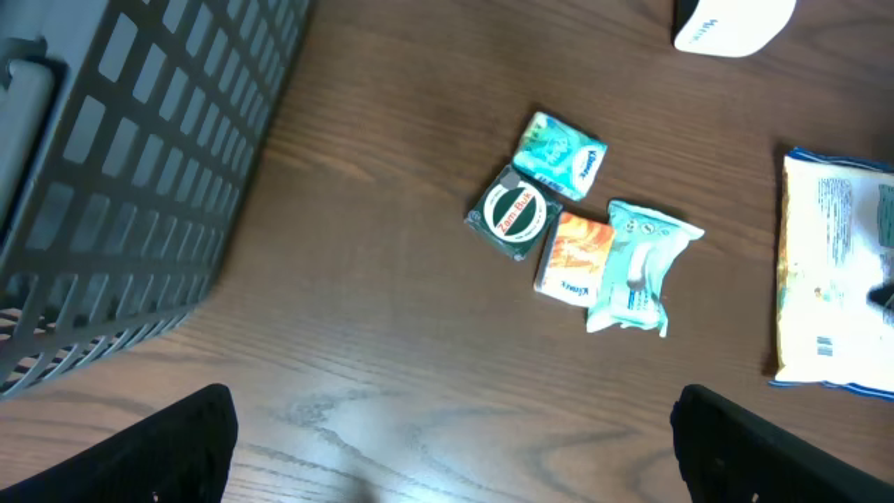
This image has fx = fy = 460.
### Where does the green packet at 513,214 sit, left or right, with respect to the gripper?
right

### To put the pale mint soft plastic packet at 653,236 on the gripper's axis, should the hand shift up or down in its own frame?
down

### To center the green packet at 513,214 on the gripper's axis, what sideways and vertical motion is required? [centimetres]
right 5.6 / down 7.5

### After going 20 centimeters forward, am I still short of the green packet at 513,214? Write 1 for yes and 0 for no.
1

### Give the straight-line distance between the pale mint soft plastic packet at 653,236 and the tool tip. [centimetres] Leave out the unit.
35.7

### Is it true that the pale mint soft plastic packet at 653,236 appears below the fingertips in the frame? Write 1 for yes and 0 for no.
0

